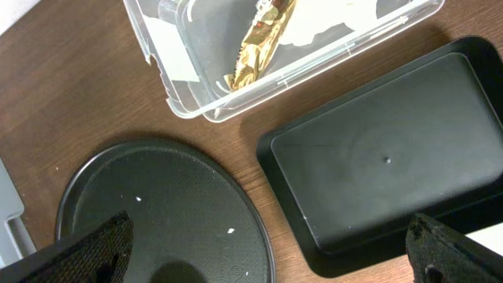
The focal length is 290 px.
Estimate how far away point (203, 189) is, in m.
0.407
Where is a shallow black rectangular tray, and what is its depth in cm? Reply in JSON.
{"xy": [424, 144], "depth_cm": 33.4}
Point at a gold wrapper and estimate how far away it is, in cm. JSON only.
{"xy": [275, 6], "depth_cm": 30.2}
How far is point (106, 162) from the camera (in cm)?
44.2
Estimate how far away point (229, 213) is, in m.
0.399
